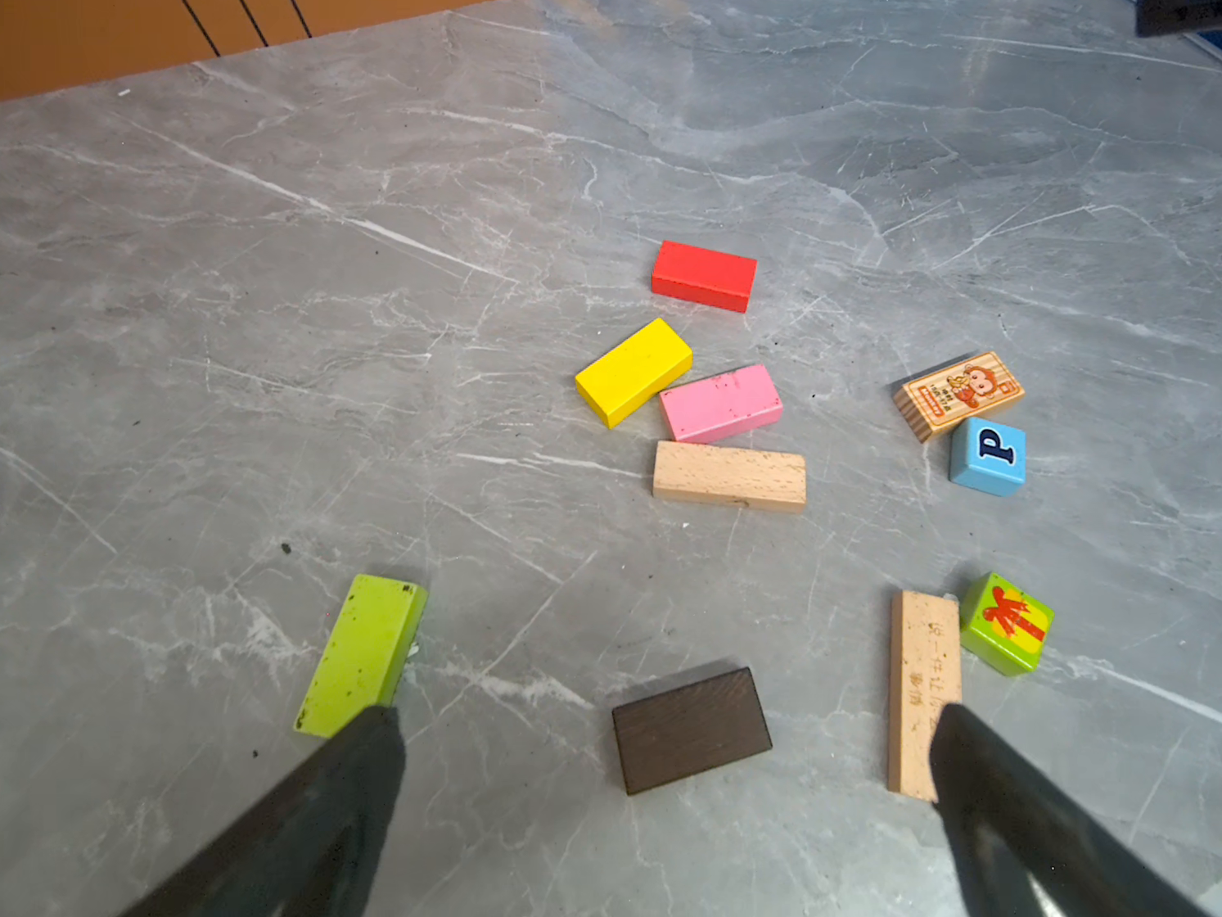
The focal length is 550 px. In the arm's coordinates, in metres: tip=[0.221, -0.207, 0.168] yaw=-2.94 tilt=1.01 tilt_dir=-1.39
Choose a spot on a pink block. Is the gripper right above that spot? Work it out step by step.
Pink block: at (720, 401)
Where the gripper would land: (652, 760)
Offset right in the image ≈ 0.037 m
Offset up in the image ≈ 0.154 m
Image right, in the arm's axes = (cos(yaw), sin(yaw)) = (cos(-2.94), sin(-2.94)) = (-0.980, -0.200)
Image up, in the arm's axes = (-sin(yaw), cos(yaw)) = (0.200, -0.980)
Move = offset right * image right + offset up * image up = 0.037 * (-0.980, -0.200) + 0.154 * (0.200, -0.980) = (-0.005, -0.158) m
Goal = tip + move = (0.221, -0.207) + (-0.005, -0.158) = (0.216, -0.365) m
Length of the move = sqrt((-0.005)^2 + (-0.158)^2) = 0.158 m
Lined up (within 0.02 m)? 0.158 >= 0.02, so no
